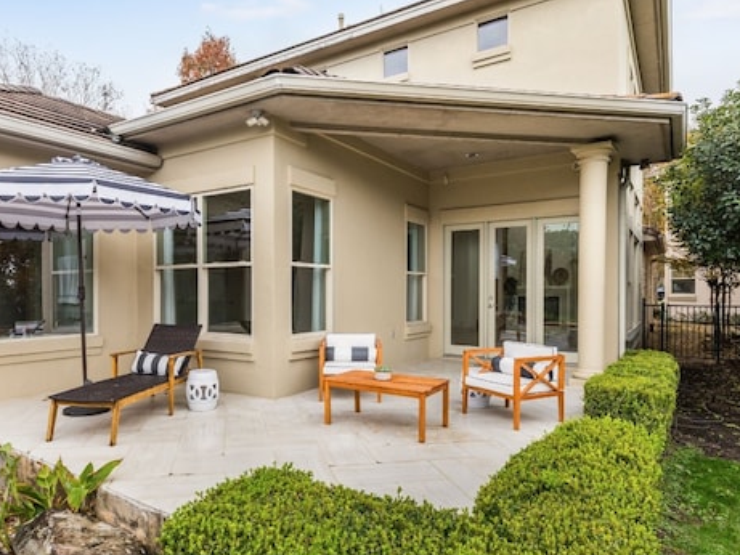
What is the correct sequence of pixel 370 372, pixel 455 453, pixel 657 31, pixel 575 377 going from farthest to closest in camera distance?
1. pixel 657 31
2. pixel 575 377
3. pixel 370 372
4. pixel 455 453

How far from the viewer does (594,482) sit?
2390 millimetres

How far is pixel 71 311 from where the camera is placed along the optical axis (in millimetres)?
5826

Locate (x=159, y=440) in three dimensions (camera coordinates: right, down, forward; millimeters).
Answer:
(-1724, 1333, 3978)

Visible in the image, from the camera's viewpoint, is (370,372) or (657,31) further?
(657,31)

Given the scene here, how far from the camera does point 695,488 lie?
427cm

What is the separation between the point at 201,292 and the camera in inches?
241

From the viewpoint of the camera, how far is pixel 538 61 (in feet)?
25.4

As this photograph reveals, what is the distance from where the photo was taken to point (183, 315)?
6.33 metres

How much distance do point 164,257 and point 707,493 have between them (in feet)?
19.9

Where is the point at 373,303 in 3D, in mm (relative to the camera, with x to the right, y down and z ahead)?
(22, 384, 7360)

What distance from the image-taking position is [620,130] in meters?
6.21

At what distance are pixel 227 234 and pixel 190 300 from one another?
3.34 feet

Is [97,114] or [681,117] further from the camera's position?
[97,114]

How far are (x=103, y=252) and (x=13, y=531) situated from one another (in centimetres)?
383

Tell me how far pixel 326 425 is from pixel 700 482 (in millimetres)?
3088

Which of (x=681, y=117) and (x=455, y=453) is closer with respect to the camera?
(x=455, y=453)

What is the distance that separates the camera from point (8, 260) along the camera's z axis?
5.24m

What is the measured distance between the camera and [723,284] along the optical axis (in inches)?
433

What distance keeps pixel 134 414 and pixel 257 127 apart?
3297 millimetres

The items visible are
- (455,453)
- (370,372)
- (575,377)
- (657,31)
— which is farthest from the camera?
(657,31)

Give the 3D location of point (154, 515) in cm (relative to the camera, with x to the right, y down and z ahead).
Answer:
(-120, 133, 270)

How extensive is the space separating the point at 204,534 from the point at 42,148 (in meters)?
5.29
